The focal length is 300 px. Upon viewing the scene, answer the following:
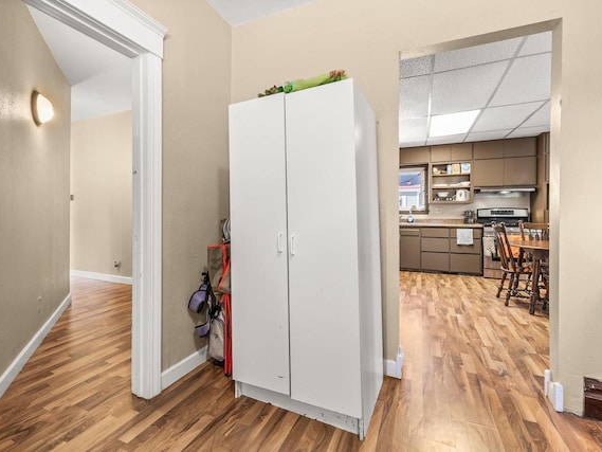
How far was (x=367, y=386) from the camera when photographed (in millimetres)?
1567

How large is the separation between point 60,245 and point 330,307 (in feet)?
10.7

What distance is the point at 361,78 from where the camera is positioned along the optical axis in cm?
208

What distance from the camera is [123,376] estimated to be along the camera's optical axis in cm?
199

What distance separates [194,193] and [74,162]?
4361 millimetres

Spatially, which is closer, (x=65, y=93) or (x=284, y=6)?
(x=284, y=6)

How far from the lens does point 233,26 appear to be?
248cm

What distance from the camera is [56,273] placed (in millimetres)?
3045

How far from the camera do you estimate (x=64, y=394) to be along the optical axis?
69.6 inches

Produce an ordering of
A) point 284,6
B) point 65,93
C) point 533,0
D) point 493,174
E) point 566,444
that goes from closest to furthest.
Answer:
point 566,444 < point 533,0 < point 284,6 < point 65,93 < point 493,174

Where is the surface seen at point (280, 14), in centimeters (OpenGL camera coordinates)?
(-16, 164, -232)

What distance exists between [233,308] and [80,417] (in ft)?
3.16

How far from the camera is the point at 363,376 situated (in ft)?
4.89

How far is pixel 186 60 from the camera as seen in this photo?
2.03 metres

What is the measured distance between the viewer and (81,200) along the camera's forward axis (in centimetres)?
496

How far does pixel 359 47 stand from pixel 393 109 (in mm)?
512

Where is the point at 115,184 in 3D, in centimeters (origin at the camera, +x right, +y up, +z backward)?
(-295, 65, -466)

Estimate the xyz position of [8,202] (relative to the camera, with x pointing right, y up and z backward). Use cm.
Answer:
(-202, 16, -200)

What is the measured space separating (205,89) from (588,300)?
8.93 feet

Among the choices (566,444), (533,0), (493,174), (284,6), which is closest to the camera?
(566,444)

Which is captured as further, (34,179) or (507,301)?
(507,301)

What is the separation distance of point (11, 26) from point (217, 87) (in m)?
1.42
